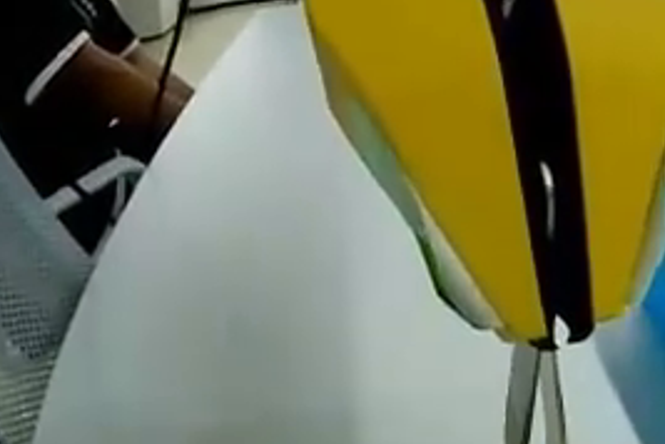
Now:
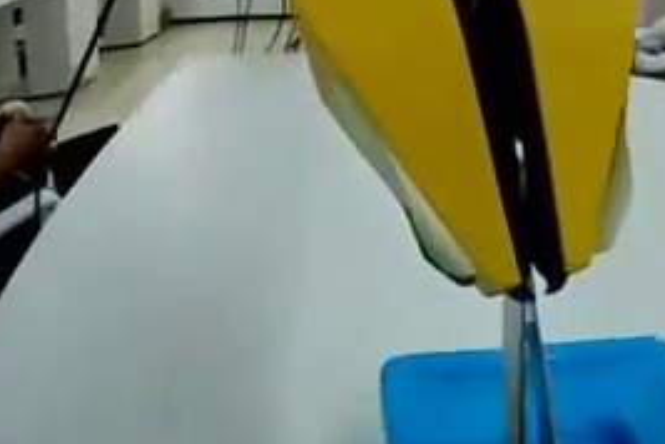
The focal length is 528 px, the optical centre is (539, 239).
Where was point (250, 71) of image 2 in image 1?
hidden
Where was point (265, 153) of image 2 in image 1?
hidden
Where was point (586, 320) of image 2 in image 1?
out of view
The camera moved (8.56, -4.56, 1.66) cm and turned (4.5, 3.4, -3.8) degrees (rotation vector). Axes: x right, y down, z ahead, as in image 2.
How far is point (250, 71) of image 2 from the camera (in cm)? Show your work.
Match in image 1: hidden, so can't triangulate
Depth ≈ 57.9 cm
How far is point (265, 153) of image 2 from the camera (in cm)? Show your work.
Match in image 1: hidden, so can't triangulate
Depth ≈ 40.2 cm
